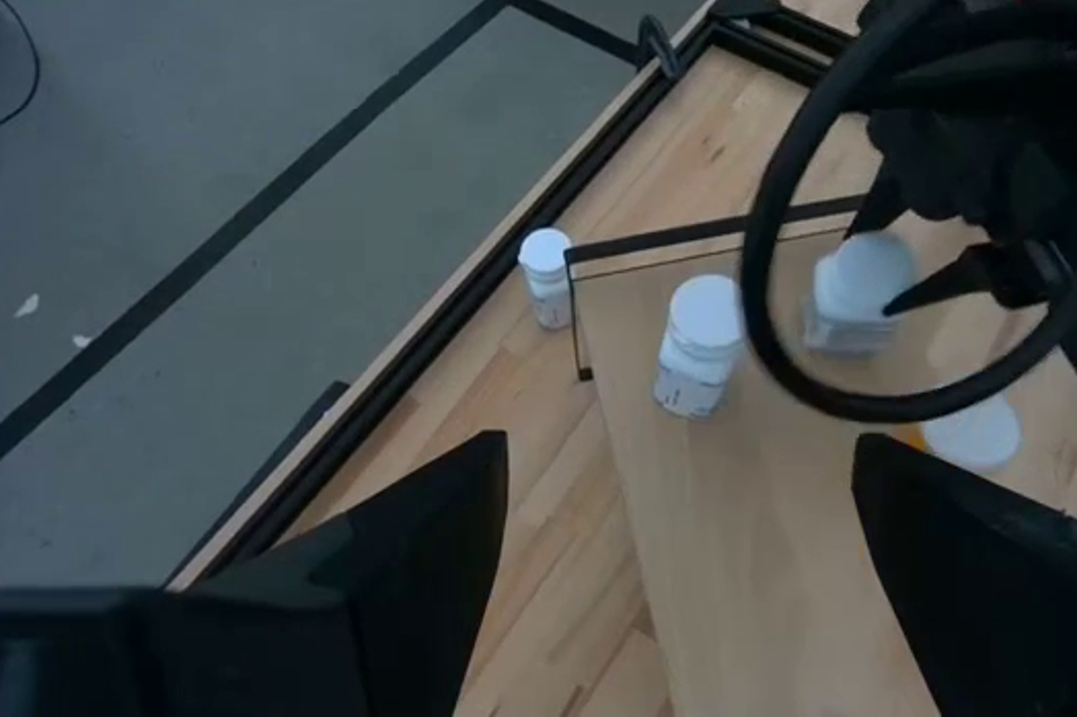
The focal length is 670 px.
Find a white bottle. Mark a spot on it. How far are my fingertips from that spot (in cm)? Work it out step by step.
Where the fingertips would meet: at (695, 470), depth ~ 11.0 cm
White bottle: at (703, 333), depth ~ 30.8 cm
Forward = object depth - fingertip depth = 30.8 - 11.0 = 19.8 cm
Right of the fingertips ~ 2.2 cm
Down from the fingertips ~ -2.8 cm
Distance = sqrt(forward**2 + right**2 + down**2) = sqrt(19.8**2 + 2.2**2 + (-2.8)**2) = 20.1 cm
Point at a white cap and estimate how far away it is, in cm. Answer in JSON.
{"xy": [973, 438], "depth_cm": 30.2}
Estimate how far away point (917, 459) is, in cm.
9.4
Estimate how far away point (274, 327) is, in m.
1.487
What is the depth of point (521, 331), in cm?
56.4
